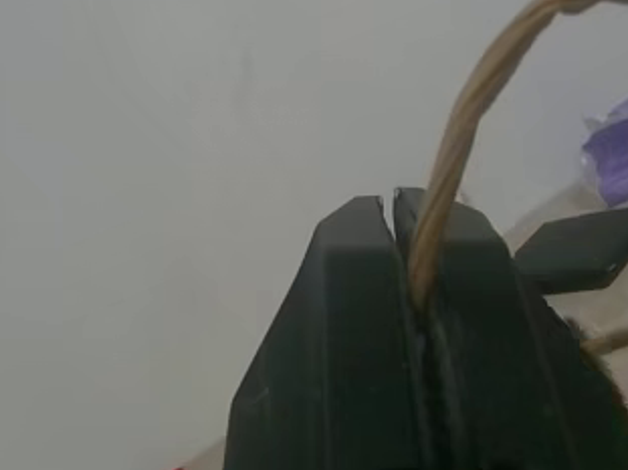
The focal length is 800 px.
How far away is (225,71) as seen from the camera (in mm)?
691

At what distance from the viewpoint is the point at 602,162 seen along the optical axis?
2.271ft

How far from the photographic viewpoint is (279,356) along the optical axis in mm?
69

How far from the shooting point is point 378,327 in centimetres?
6.6

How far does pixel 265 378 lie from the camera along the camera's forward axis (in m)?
0.069

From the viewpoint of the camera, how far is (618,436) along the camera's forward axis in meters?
0.063
